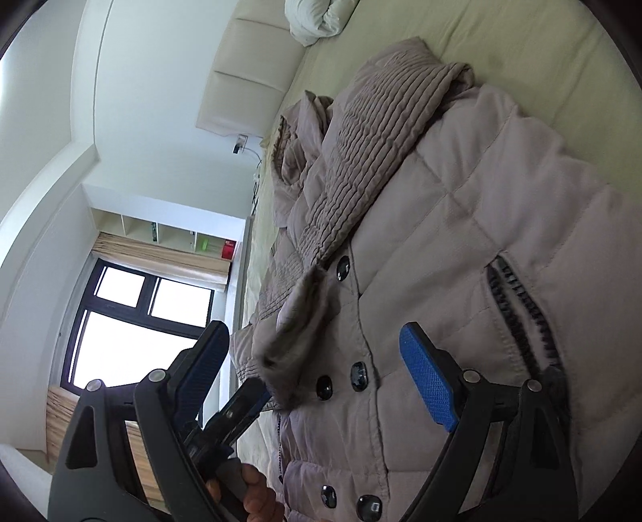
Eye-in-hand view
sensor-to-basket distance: Not in frame
